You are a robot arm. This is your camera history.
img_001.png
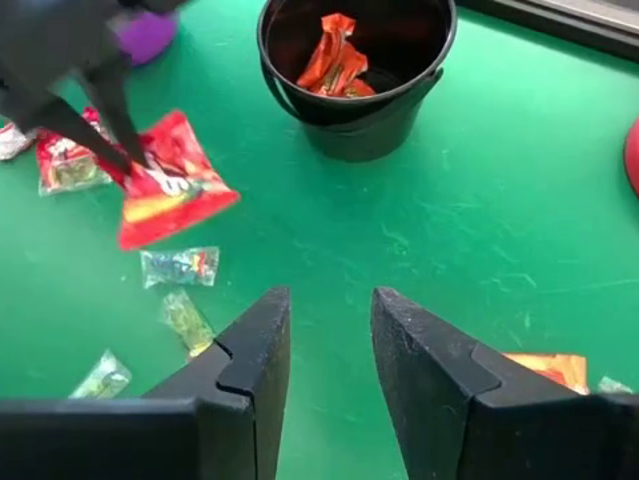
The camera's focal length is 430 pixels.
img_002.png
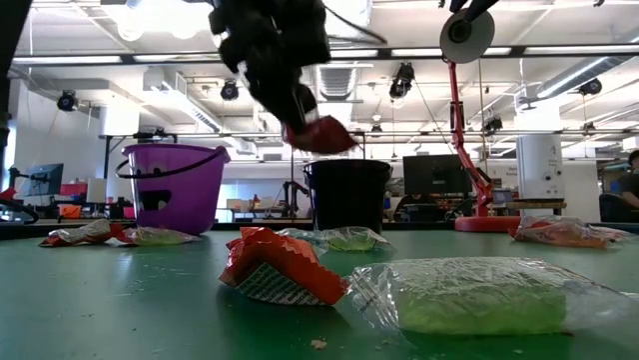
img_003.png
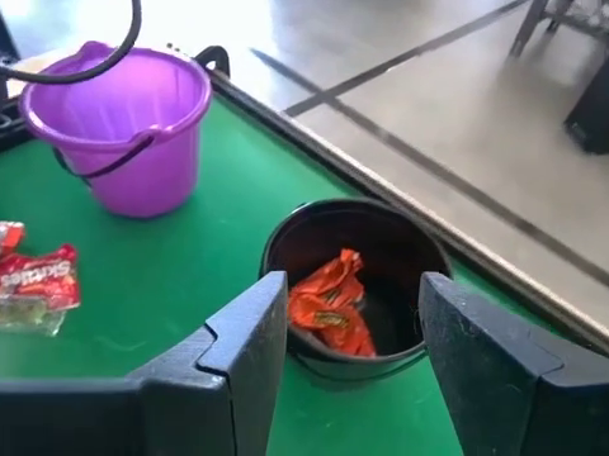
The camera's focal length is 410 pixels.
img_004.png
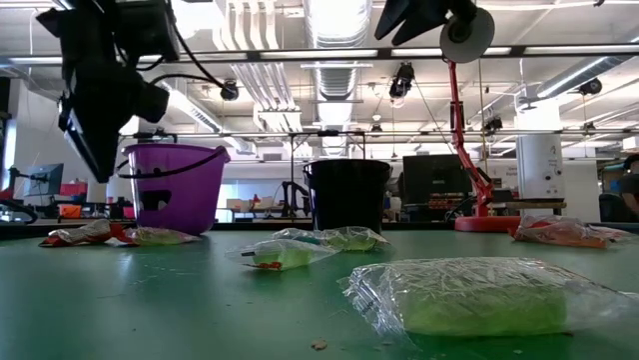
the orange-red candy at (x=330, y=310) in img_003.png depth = 37.0cm.
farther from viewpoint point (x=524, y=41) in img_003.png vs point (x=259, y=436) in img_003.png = Point (x=524, y=41) in img_003.png.
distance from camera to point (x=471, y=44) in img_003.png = 261.7cm.
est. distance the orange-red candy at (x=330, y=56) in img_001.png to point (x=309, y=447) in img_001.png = 32.9cm.
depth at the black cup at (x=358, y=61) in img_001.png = 40.9cm.
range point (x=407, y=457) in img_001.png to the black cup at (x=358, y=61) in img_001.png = 38.7cm.
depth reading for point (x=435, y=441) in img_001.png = 7.1cm.
